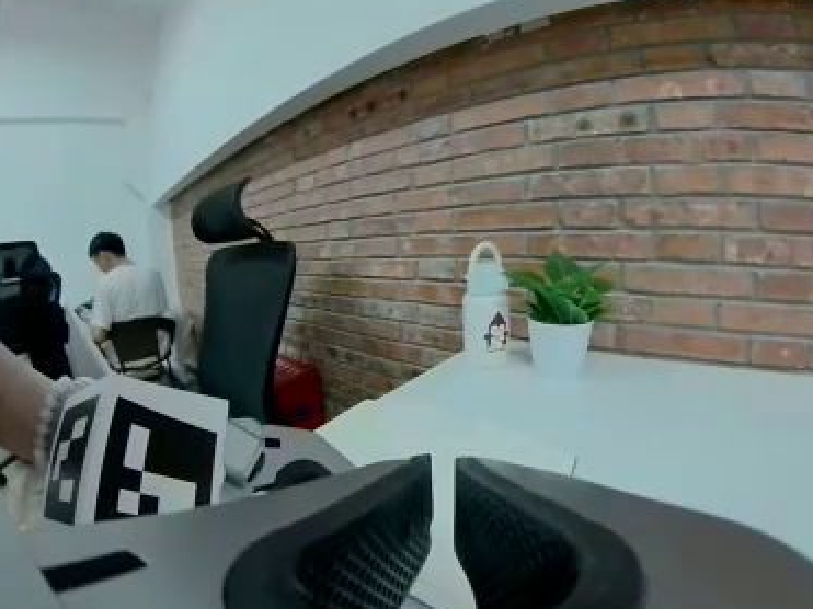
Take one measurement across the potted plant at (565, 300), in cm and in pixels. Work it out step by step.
Physical span ≈ 18.2 cm
Opposite edges: (552, 253), (583, 360)
Apparent span = √((583 − 552)² + (360 − 253)²) = 111 px
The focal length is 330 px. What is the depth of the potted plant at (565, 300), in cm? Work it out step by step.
Distance from the camera = focal length × physical span ÷ apparent span = 330 × 18.2 ÷ 111 = 54.1 cm
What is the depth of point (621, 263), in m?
0.599
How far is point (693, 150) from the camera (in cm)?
49.2
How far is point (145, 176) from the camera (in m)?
2.161
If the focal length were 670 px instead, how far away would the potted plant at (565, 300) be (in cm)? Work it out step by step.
Distance from the camera = focal length × physical span ÷ apparent span = 670 × 18.2 ÷ 111 = 109.9 cm
